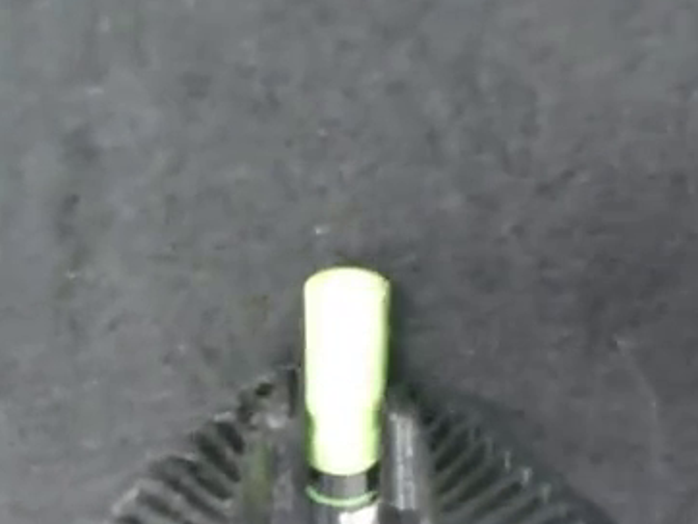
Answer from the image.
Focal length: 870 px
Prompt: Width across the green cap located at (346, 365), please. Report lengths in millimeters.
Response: 11 mm

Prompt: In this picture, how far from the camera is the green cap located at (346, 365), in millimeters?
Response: 111 mm

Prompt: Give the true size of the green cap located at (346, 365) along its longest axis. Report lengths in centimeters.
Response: 3 cm

